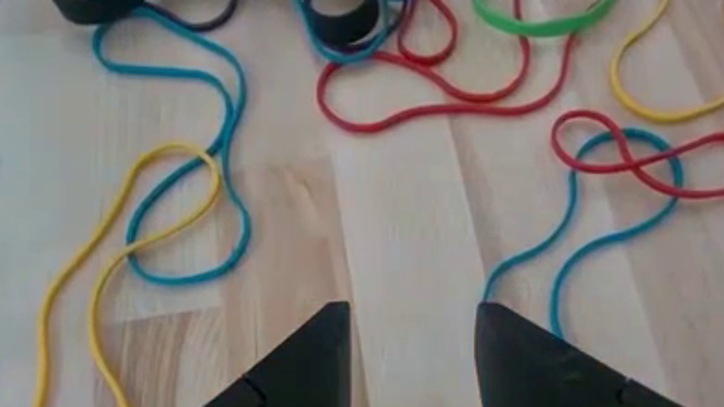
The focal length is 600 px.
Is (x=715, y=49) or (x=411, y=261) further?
(x=715, y=49)

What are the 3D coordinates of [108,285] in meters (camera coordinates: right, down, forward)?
(-0.086, 0.028, 0.202)

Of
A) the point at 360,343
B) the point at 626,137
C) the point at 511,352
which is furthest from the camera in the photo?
the point at 626,137

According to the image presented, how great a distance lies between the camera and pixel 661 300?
18.7 cm

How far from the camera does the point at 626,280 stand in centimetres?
19.0

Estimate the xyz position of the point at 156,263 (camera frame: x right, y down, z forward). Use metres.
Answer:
(-0.070, 0.021, 0.204)

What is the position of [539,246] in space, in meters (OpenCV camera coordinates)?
(0.058, 0.014, 0.196)

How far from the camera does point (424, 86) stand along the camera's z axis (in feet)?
0.73

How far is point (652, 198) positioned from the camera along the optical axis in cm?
20.0

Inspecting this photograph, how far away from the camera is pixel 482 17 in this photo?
0.23 meters

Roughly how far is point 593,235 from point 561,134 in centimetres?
3.9

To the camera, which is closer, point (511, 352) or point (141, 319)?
point (511, 352)

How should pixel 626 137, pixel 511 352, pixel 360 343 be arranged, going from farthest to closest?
pixel 626 137 → pixel 360 343 → pixel 511 352

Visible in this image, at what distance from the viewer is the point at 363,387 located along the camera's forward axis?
0.18m

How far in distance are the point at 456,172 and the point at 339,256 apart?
5.0cm

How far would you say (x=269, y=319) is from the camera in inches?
7.61

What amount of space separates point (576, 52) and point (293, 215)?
12.1 centimetres

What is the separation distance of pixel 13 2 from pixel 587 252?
250 mm

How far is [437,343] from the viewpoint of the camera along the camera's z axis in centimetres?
18.7

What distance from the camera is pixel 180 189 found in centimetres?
21.4

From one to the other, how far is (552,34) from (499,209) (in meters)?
0.07

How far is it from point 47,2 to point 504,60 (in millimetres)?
190
